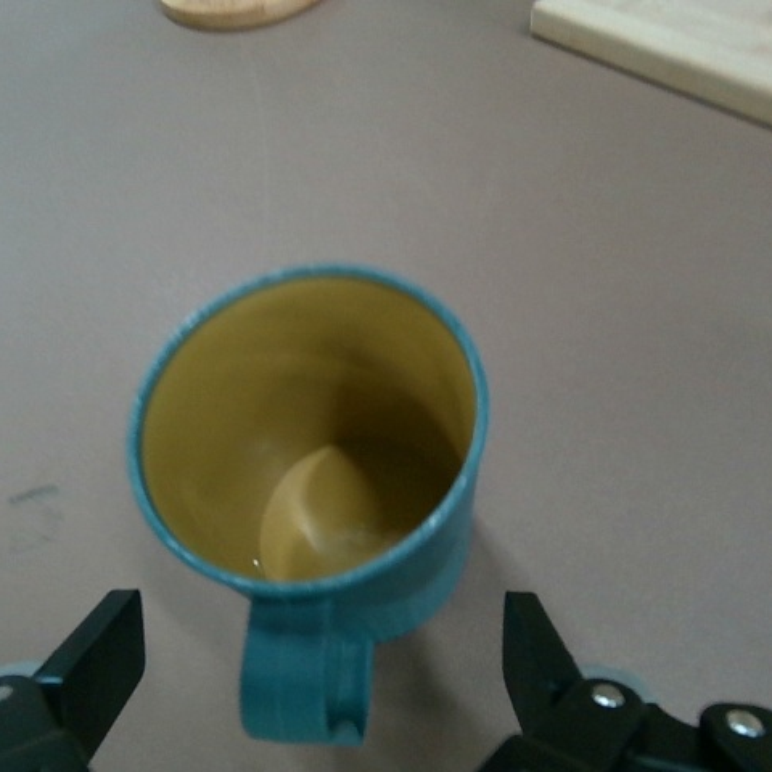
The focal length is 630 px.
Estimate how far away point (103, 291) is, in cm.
30.2
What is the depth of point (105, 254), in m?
0.315
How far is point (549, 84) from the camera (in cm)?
34.0
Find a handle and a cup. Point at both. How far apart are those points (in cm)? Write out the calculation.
Handle: pixel (304, 690), depth ≈ 13.0 cm
Cup: pixel (312, 410), depth ≈ 20.5 cm
Offset across the image ≈ 5.7 cm
Depth offset = 20.5 - 13.0 = 7.5 cm
Distance = √(offset across the image² + depth offset²) = √(5.7² + 7.5²) = 9.4 cm
